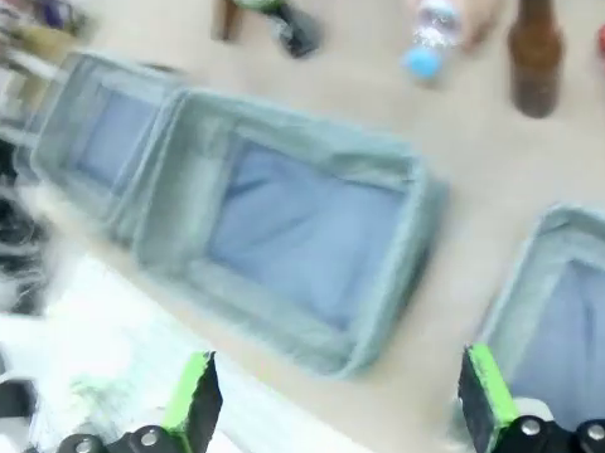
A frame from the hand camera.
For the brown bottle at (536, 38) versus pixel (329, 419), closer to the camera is the brown bottle at (536, 38).
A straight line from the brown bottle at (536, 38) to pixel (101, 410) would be 0.883 meters long.
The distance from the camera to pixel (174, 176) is 0.507 meters.
